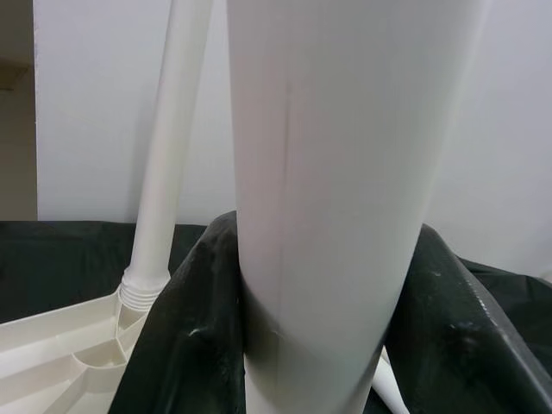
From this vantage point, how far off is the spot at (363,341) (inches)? ~2.6 inches
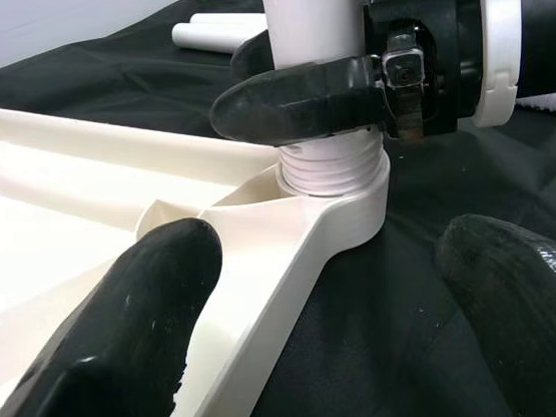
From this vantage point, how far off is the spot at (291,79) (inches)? ~5.3 inches
